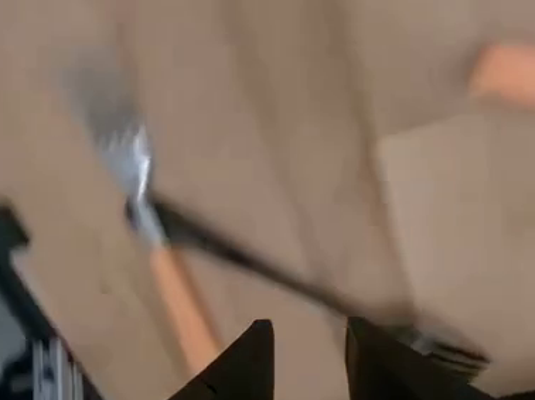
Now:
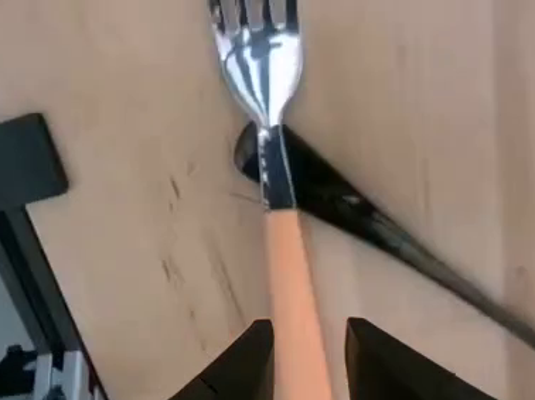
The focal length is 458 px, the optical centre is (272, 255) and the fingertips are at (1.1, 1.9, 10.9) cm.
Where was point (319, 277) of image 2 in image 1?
[194, 283]
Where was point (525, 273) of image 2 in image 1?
[321, 265]
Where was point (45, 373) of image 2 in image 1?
[39, 355]
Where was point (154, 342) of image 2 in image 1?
[105, 332]
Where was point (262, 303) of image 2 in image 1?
[160, 306]
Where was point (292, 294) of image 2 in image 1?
[179, 300]
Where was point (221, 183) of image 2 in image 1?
[122, 231]
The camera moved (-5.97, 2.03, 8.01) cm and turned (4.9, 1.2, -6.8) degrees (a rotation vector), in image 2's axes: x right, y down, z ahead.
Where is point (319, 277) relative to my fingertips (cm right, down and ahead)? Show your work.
Match in image 1: (194, 283)
Lens distortion: small
Without the rotation = (194, 283) rotated by (-4.9, -1.2, 6.8) degrees = (178, 313)
Shift in x = 178 - 319 = -141 px
Pixels from centre = 178 - 272 = -94 px
Depth = (focal length × move right - pixels from centre × move ahead) / shift = (458 × (-5.97) - (-94) × 8.01) / (-141) = (-2734.26 - (-752.94)) / (-141) = -1981.32 / (-141) = 14.1 cm
Right of the camera = (x - centre x) × depth / focal length = (319 - 272) × 14.1 / 458 = 1.4 cm
Down from the camera = (y - centre y) × depth / focal length = (277 - 255) × 14.1 / 458 = 0.7 cm
Offset = (right, down, depth) - fingertips = (1.4, 0.7, 14.1) - (1.1, 1.9, 10.9) = (0.3, -1.2, 3.2) cm
Between the fingers? no
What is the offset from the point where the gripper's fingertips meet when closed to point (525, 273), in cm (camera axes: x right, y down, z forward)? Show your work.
Match in image 1: (321, 265)
Lens distortion: small
Without the rotation = (321, 265) rotated by (-4.9, -1.2, 6.8) degrees = (308, 309)
Shift in x = 308 - 525 = -217 px
Pixels from centre = 308 - 272 = 36 px
Depth = (focal length × move right - pixels from centre × move ahead) / shift = (458 × (-5.97) - 36 × 8.01) / (-217) = (-2734.26 - 288.36) / (-217) = -3022.62 / (-217) = 13.9 cm
Right of the camera = (x - centre x) × depth / focal length = (525 - 272) × 13.9 / 458 = 7.7 cm
Down from the camera = (y - centre y) × depth / focal length = (273 - 255) × 13.9 / 458 = 0.5 cm
Offset = (right, down, depth) - fingertips = (7.7, 0.5, 13.9) - (1.1, 1.9, 10.9) = (6.6, -1.4, 3.0) cm
Between the fingers? no
